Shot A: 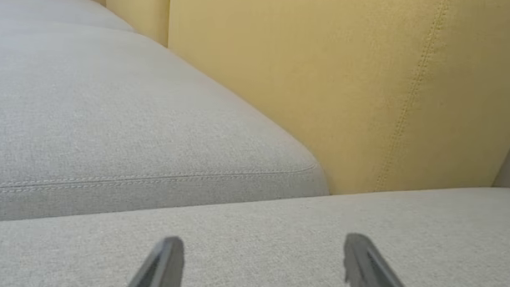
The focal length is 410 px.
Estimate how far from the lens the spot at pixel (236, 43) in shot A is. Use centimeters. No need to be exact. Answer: 101 centimetres.
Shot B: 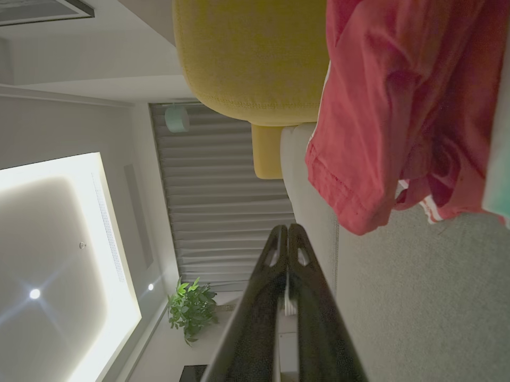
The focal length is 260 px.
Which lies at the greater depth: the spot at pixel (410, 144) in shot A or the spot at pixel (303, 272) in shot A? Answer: The spot at pixel (410, 144) in shot A.
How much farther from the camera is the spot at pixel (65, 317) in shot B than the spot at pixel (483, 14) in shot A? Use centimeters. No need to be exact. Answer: 194 centimetres.
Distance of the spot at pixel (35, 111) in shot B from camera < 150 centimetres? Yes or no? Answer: No.
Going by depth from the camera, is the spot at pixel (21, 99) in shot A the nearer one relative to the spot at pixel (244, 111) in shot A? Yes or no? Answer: Yes.
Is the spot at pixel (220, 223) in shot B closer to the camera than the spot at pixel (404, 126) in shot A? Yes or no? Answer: No.
